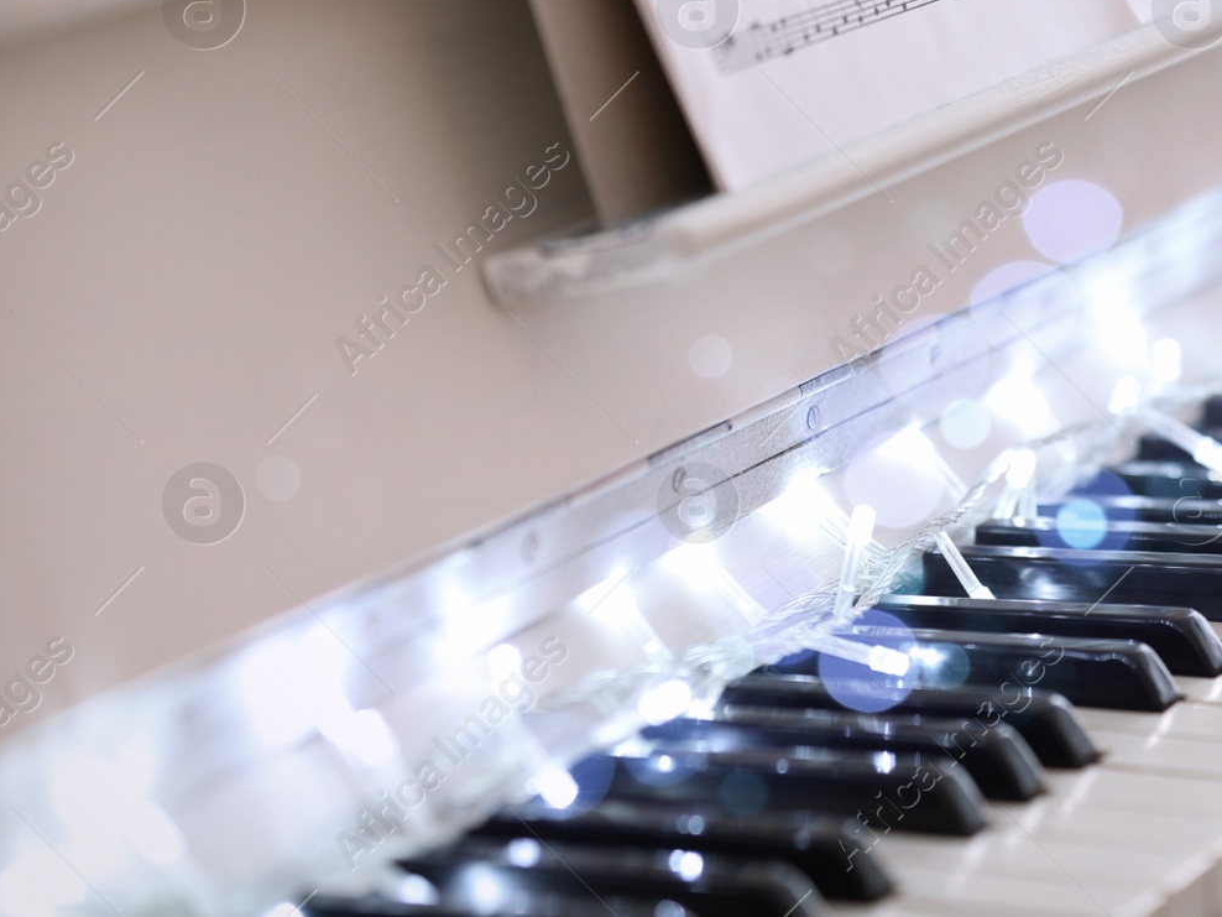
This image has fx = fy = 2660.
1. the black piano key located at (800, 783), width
0.011 metres
